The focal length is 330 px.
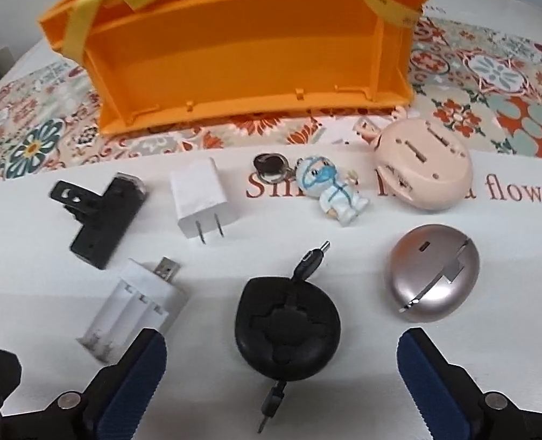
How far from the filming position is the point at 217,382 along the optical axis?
0.168 m

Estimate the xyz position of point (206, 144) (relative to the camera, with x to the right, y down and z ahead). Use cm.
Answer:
(-5.4, -6.3, 27.0)

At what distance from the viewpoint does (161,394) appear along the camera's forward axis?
167 millimetres

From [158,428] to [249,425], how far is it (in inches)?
2.14

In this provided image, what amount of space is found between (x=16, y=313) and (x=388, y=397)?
277 millimetres

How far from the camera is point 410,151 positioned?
196 millimetres

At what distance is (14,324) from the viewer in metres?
0.199

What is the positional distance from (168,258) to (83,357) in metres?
0.091

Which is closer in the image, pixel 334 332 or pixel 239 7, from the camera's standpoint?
pixel 334 332

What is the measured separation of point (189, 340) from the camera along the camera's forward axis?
7.22 inches

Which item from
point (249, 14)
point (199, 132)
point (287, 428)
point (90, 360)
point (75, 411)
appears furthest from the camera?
point (199, 132)

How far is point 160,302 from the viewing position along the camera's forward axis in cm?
18.3

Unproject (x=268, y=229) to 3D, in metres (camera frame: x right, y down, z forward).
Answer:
(-0.002, 0.007, 0.218)

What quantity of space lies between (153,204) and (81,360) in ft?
0.412

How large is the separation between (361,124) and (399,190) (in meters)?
0.089

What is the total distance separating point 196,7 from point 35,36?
209.5cm

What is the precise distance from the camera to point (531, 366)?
14.4cm

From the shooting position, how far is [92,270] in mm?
217

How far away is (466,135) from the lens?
0.813ft

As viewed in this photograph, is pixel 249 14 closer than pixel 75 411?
No

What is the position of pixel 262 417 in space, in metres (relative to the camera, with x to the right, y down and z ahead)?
(-0.005, 0.105, 0.155)

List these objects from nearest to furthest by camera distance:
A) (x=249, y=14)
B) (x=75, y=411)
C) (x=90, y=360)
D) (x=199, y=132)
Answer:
(x=75, y=411)
(x=90, y=360)
(x=249, y=14)
(x=199, y=132)
